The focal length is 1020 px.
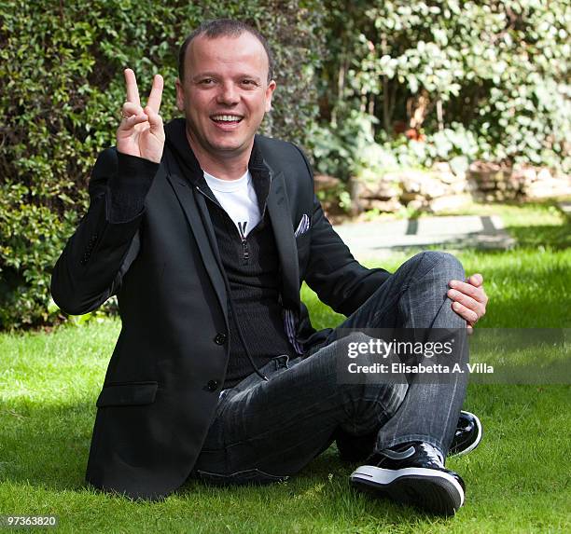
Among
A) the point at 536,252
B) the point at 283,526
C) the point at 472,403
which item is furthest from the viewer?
the point at 536,252

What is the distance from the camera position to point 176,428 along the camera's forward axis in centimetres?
292

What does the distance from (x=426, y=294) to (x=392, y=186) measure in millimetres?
8004

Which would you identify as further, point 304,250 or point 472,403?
point 472,403

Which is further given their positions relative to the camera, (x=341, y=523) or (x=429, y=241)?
(x=429, y=241)

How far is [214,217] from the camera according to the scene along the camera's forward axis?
10.2ft

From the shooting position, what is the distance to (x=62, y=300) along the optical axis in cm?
282

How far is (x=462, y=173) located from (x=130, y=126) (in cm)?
921

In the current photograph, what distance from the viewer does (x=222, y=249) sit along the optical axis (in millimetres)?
3131

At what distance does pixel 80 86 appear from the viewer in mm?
5648

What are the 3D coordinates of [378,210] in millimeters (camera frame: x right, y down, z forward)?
(984, -603, 10805)

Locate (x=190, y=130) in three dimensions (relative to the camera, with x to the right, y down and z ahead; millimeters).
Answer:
(-295, -428, 3178)

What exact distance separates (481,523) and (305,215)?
1.17 meters

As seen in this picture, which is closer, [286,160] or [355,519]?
[355,519]

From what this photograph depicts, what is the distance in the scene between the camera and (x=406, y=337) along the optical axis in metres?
2.93

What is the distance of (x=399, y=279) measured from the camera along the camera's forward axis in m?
2.99

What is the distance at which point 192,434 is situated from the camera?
2.92 metres

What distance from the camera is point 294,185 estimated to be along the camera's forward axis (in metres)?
3.37

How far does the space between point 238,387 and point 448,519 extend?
733mm

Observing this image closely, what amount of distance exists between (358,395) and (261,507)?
454mm

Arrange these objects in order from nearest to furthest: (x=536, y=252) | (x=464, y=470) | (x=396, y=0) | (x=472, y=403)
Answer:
(x=464, y=470), (x=472, y=403), (x=536, y=252), (x=396, y=0)

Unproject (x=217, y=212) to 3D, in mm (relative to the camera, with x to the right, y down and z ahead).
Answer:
(-207, -168, 3111)

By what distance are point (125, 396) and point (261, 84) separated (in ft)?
3.47
